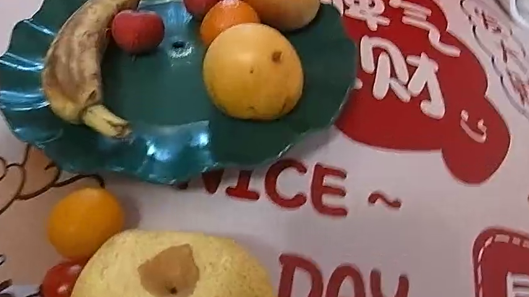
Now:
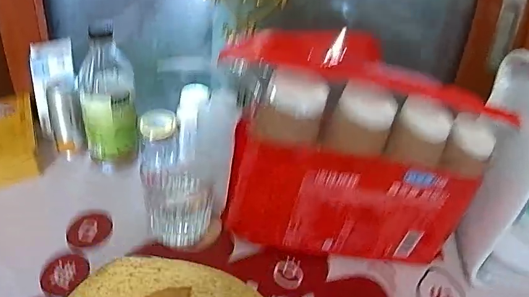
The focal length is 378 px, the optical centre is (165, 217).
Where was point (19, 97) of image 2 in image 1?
out of view
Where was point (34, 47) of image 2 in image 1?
out of view
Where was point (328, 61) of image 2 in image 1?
out of view
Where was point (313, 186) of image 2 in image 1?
out of view
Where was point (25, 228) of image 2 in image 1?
out of view
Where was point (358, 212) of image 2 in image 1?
out of view
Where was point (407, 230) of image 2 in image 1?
out of view
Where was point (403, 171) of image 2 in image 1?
out of view
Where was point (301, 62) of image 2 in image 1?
out of view
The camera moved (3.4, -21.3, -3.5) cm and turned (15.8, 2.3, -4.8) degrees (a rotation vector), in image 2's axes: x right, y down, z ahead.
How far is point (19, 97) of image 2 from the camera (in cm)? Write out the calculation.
Match in image 1: out of view, so can't triangulate
Depth by eye: about 60.1 cm
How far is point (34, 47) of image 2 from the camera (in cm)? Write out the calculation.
Match in image 1: out of view, so can't triangulate
Depth by eye: about 51.9 cm
